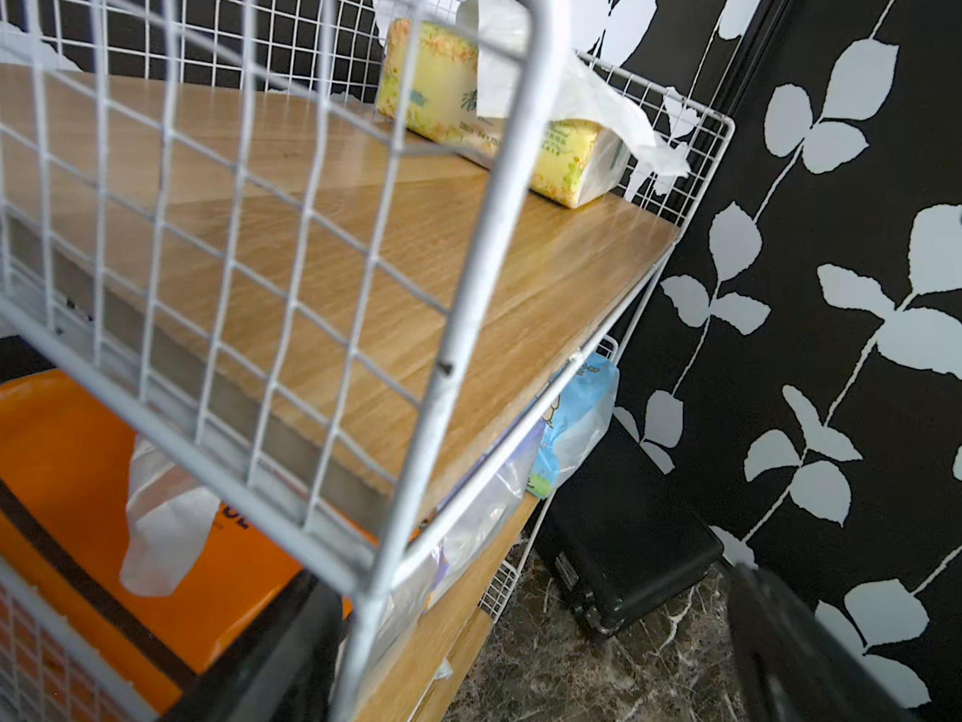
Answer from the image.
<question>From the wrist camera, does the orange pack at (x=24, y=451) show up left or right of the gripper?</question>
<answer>left</answer>
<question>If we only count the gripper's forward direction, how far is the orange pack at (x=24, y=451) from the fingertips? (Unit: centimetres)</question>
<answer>5.3 cm</answer>
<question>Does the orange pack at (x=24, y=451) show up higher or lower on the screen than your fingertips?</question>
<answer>higher</answer>
